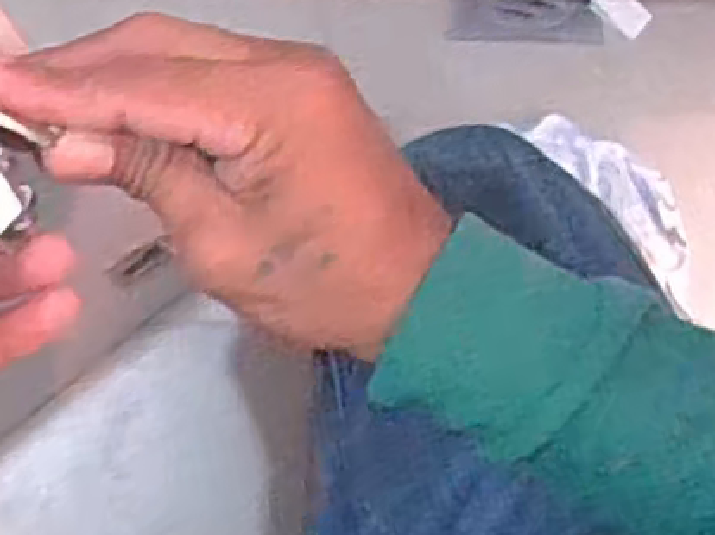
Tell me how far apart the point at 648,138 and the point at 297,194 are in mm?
515

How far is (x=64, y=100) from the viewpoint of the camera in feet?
1.03

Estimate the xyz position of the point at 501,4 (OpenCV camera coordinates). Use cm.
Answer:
(10.0, -18.3, 76.9)

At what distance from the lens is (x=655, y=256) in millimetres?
736

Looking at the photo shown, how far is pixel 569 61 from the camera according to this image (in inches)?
30.59

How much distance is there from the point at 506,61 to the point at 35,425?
1.307 ft

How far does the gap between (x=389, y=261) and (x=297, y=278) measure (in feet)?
0.09

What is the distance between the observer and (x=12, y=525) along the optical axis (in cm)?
71.3

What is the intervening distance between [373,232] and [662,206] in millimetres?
458

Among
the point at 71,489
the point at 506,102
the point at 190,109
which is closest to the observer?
the point at 190,109

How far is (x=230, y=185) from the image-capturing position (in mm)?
320

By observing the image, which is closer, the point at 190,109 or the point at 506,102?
the point at 190,109

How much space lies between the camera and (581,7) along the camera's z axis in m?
0.77

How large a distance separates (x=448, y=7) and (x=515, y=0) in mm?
47

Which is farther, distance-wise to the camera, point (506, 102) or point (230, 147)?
point (506, 102)

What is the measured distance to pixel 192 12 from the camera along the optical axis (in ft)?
2.47

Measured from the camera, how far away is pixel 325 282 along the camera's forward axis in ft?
1.05

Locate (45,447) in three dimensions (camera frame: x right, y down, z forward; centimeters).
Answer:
(-19.5, 11.2, 71.2)

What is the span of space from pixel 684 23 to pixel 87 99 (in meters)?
0.55

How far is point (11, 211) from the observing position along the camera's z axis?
1.055ft

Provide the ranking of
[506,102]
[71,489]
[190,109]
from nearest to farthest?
[190,109] → [71,489] → [506,102]

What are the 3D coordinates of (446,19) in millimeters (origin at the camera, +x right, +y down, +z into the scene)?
(62, -172, 768)
